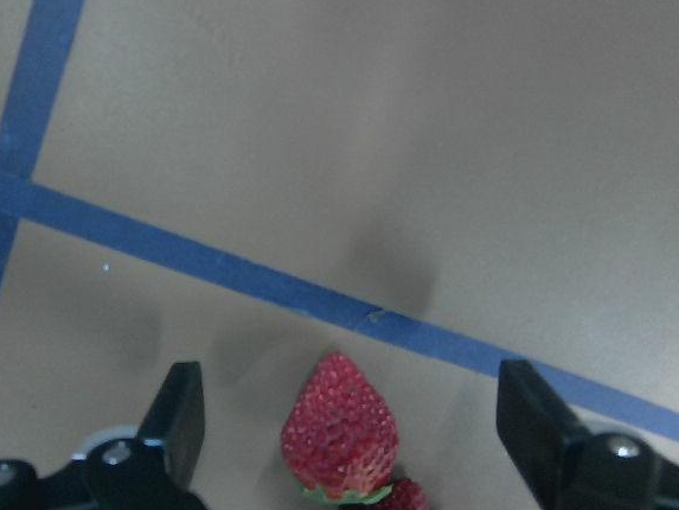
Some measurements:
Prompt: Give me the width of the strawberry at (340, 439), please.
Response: About 31 millimeters.

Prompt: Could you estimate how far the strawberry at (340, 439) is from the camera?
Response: About 144 millimeters.

